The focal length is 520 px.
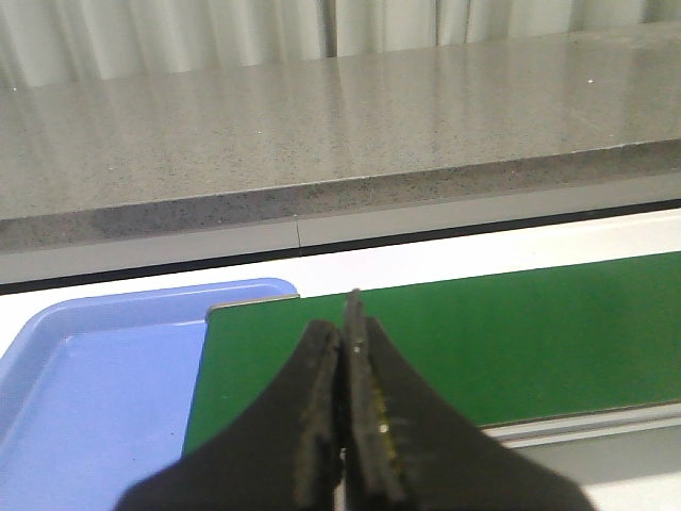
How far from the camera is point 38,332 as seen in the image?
50.1 cm

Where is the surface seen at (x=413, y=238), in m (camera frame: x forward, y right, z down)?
(0.629, 0.087, 0.009)

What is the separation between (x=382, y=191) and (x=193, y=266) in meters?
0.243

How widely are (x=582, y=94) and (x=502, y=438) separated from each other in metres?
0.607

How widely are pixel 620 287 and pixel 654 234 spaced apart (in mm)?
230

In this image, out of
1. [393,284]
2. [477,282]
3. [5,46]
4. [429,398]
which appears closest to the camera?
[429,398]

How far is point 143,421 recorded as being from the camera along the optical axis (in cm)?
42.9

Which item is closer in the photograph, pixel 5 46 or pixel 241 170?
pixel 241 170

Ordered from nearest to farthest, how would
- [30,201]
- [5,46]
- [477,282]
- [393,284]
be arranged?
[477,282]
[393,284]
[30,201]
[5,46]

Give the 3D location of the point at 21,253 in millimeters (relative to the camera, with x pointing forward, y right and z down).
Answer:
(593, -360, 25)

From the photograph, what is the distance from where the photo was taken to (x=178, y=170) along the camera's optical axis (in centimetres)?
64.5

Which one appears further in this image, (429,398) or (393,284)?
(393,284)

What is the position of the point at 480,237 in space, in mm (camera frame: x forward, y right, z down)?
(622, 166, 7)

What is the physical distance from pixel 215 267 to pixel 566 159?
424 mm

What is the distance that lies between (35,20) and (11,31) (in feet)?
0.179

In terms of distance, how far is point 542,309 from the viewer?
0.403 m

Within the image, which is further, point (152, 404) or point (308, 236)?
point (308, 236)

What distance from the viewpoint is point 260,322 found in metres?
0.422

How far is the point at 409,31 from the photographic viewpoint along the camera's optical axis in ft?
3.649

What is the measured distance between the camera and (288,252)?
0.630 meters

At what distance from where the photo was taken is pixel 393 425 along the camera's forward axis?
7.1 cm

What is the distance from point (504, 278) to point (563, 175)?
220 mm

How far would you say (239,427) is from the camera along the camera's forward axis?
0.232ft
